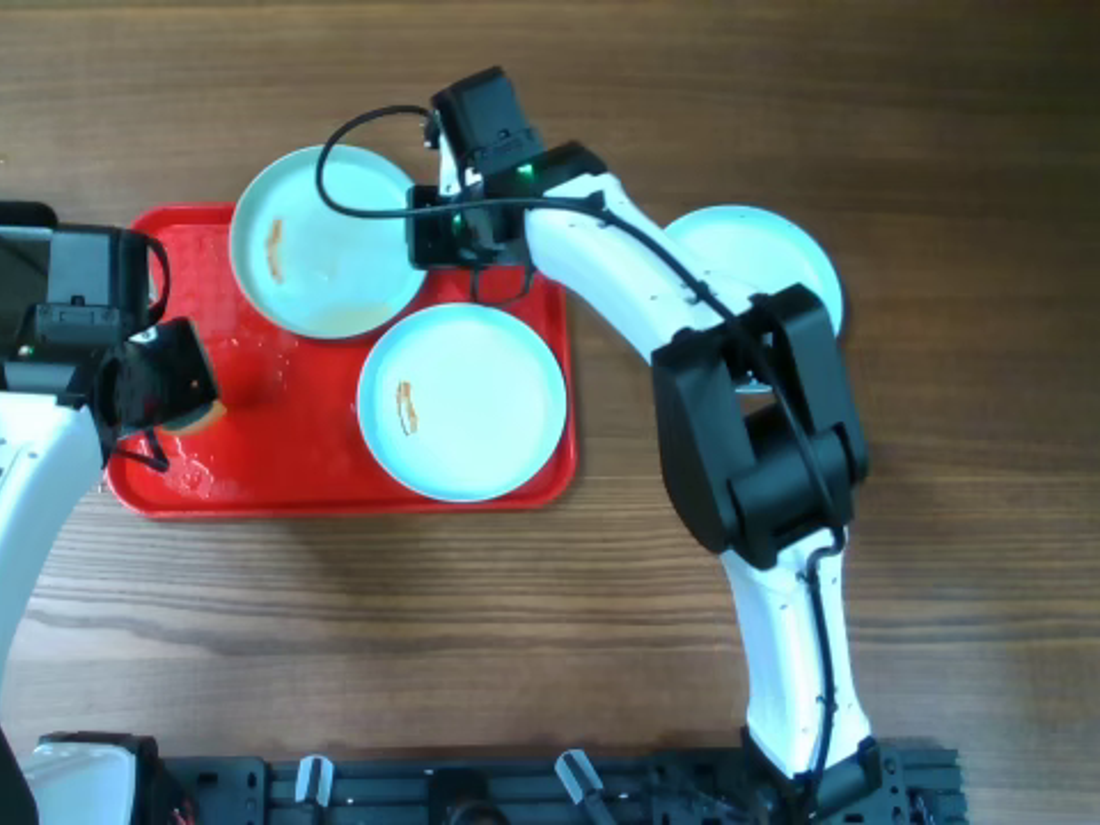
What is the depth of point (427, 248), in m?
0.857
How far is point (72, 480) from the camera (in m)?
0.547
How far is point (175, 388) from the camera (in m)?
0.746
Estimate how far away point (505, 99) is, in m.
0.745
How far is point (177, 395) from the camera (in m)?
0.750
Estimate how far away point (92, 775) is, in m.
0.623
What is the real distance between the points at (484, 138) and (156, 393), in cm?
29.0
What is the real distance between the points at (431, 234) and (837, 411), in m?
0.400
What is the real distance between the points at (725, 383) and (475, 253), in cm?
34.7
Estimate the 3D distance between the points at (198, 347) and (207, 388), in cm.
3.0
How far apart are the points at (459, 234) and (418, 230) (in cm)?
4.1
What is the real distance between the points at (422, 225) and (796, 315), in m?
0.386
